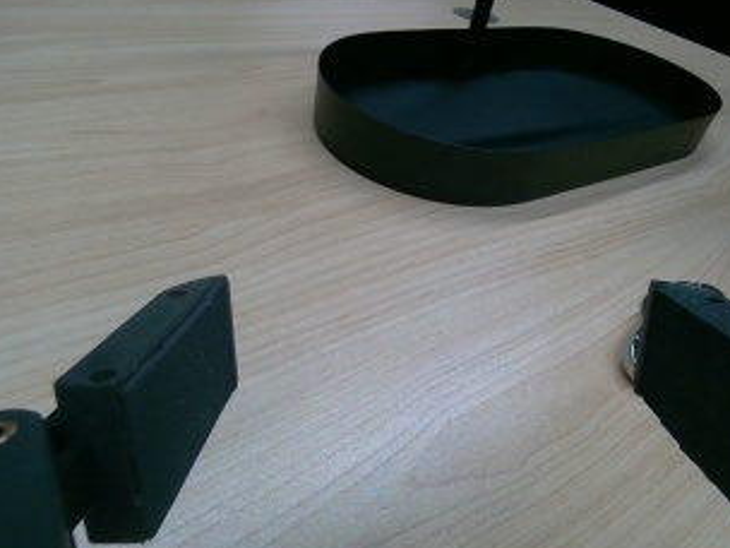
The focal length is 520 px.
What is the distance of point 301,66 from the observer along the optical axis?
0.36 meters

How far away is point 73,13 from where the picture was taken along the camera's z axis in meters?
0.38

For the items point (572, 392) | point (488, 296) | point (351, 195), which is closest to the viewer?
point (572, 392)

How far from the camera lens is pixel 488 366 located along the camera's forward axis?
0.18 metres

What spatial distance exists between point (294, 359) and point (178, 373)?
9.4cm

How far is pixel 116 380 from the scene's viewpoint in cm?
6.6

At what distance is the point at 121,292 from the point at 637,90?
1.312 feet

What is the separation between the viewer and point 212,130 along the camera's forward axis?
0.913 ft

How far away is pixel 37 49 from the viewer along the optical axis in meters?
0.32

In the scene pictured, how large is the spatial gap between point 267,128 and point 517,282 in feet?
0.53

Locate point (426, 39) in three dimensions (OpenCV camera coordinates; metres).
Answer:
(0.042, -0.158, 0.350)

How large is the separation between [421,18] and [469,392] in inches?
17.07

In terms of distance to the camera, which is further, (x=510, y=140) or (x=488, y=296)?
(x=510, y=140)

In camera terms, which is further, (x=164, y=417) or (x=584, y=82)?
(x=584, y=82)

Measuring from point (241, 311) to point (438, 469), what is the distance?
3.37 inches

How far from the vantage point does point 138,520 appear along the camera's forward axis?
0.07 meters

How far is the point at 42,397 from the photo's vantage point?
150 millimetres

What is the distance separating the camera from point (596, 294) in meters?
0.22

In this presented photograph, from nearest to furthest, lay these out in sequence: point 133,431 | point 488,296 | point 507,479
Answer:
point 133,431 → point 507,479 → point 488,296

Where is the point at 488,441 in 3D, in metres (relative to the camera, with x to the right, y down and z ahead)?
(0.038, 0.051, 0.157)

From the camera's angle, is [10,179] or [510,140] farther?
[510,140]

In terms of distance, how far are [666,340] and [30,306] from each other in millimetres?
184

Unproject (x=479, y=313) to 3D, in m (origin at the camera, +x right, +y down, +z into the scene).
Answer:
(0.044, 0.015, 0.199)
